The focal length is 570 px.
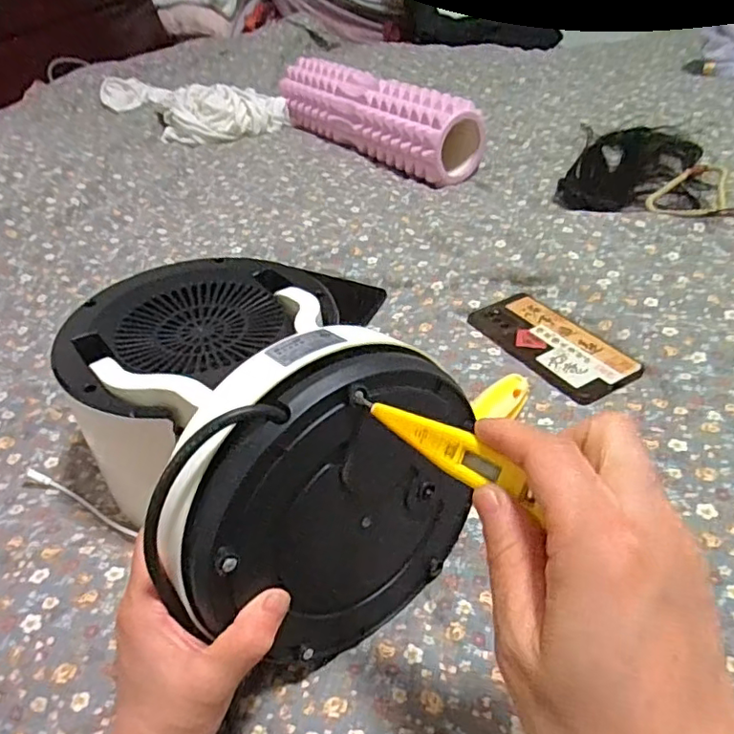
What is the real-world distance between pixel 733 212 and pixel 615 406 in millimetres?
374

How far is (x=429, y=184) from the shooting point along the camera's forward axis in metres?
0.91

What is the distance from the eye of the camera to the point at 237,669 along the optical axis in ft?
0.94

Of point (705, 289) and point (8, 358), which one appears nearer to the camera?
point (705, 289)

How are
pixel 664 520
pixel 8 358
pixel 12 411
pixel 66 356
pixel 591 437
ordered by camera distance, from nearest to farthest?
pixel 664 520 → pixel 591 437 → pixel 66 356 → pixel 12 411 → pixel 8 358

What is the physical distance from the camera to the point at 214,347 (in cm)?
42.2

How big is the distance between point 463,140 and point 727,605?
2.415ft

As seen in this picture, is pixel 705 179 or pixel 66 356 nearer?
pixel 66 356

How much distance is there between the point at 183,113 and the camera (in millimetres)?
1079

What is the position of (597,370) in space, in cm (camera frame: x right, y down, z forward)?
(20.5, 0.3, 50.5)

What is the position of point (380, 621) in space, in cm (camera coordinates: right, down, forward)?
(0.9, 17.0, 38.0)

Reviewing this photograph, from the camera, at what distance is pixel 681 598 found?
0.549ft

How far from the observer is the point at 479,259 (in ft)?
2.20

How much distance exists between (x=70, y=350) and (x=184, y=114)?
2.716 ft

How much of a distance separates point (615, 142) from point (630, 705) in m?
0.89

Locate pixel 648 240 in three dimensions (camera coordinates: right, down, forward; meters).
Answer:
(0.332, -0.149, 0.670)

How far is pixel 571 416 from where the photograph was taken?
18.80 inches

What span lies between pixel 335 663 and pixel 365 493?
125mm

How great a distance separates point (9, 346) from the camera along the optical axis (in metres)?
0.65

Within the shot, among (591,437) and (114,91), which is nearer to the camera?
(591,437)

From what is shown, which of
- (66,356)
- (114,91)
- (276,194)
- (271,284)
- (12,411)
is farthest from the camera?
(114,91)

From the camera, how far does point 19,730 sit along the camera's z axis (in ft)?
1.14

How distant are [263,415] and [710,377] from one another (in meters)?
0.40
